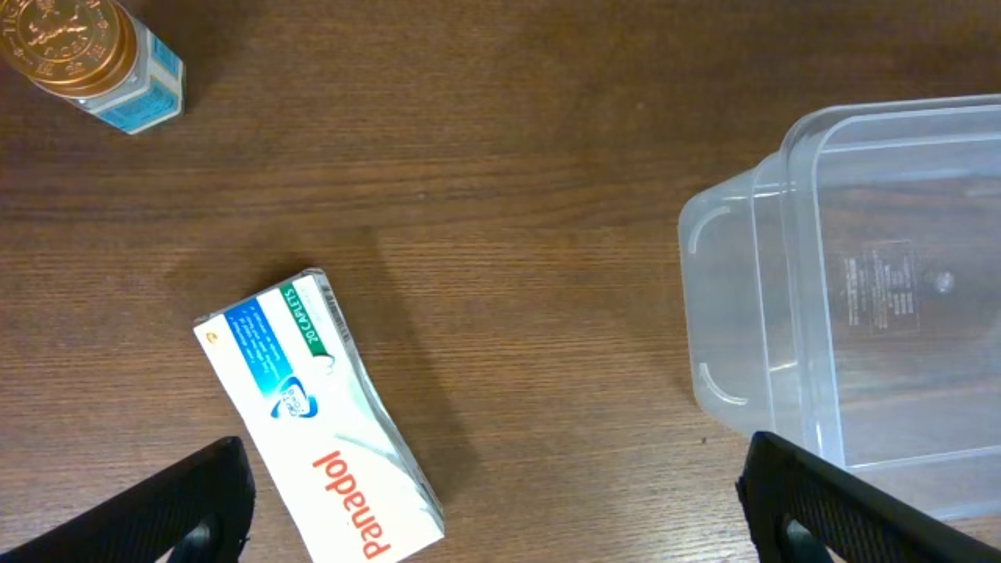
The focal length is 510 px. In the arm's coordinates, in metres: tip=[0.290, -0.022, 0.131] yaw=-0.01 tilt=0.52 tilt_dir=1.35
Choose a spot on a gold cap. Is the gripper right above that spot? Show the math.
Gold cap: at (68, 46)
Where the gripper would land: (463, 370)
Error right in the picture ≈ -0.137 m
Error up in the picture ≈ 0.116 m
Picture right, in the arm's axes = (cos(yaw), sin(yaw)) = (cos(-0.01), sin(-0.01)) = (1.000, -0.010)
Picture up, in the arm's axes = (-sin(yaw), cos(yaw)) = (0.010, 1.000)
Move = error right × picture right + error up × picture up = -0.137 × (1.000, -0.010) + 0.116 × (0.010, 1.000) = (-0.136, 0.117) m
Target = tip + move = (0.290, -0.022) + (-0.136, 0.117) = (0.154, 0.095) m
Length of the move = √((-0.136)² + 0.117²) = 0.179 m
Lined up (within 0.02 m)? 0.179 ≥ 0.02, so no
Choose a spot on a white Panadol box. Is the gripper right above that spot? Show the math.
White Panadol box: at (276, 341)
Where the gripper would land: (463, 370)
Error right in the picture ≈ -0.072 m
Error up in the picture ≈ 0.015 m
Picture right, in the arm's axes = (cos(yaw), sin(yaw)) = (cos(-0.01), sin(-0.01)) = (1.000, -0.010)
Picture up, in the arm's axes = (-sin(yaw), cos(yaw)) = (0.010, 1.000)
Move = error right × picture right + error up × picture up = -0.072 × (1.000, -0.010) + 0.015 × (0.010, 1.000) = (-0.072, 0.016) m
Target = tip + move = (0.290, -0.022) + (-0.072, 0.016) = (0.218, -0.006) m
Length of the move = √((-0.072)² + 0.016²) = 0.074 m
Lined up (within 0.02 m)? 0.074 ≥ 0.02, so no
